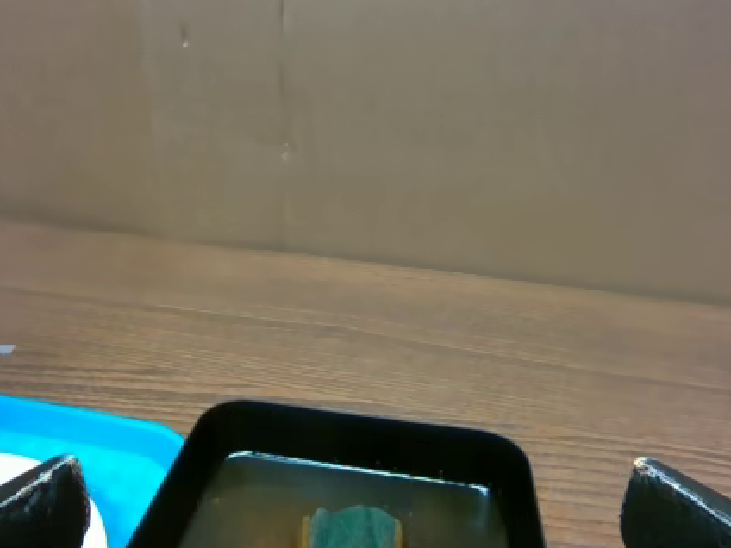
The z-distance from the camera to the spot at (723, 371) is 19.3 inches.
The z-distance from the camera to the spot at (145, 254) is 24.4 inches.
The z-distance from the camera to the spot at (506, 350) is 19.3 inches.
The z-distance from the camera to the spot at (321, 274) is 23.7 inches.
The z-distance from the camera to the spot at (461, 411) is 16.1 inches.
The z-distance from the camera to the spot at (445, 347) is 19.2 inches.
